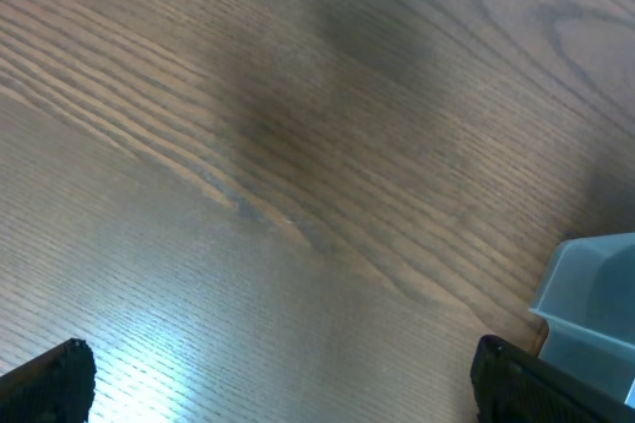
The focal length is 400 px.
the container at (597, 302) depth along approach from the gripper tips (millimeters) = 120
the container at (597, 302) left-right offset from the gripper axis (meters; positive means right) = 0.194
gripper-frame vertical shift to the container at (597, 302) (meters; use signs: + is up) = -0.077
